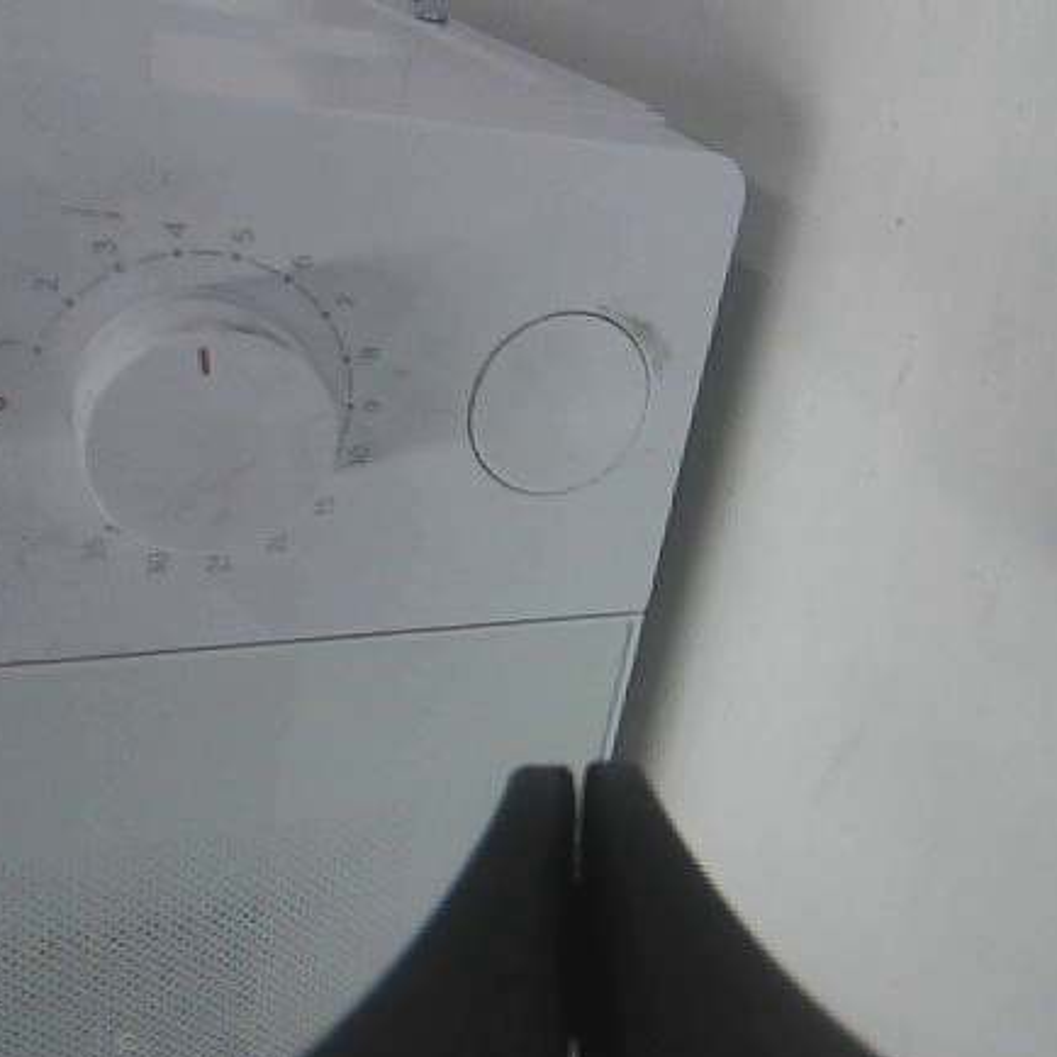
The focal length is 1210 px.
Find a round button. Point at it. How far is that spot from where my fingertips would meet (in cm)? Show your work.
Where the fingertips would meet: at (569, 855), depth ≈ 12.0 cm
Round button: at (561, 403), depth ≈ 21.9 cm
Forward = object depth − fingertip depth = 21.9 − 12.0 = 9.9 cm
Right of the fingertips ≈ -0.1 cm
Down from the fingertips ≈ -5.6 cm
Total distance = √(forward² + right² + down²) = √(9.9² + (-0.1)² + (-5.6)²) = 11.4 cm
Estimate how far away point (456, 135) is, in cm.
18.9
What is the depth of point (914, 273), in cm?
20.1
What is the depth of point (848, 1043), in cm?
7.3
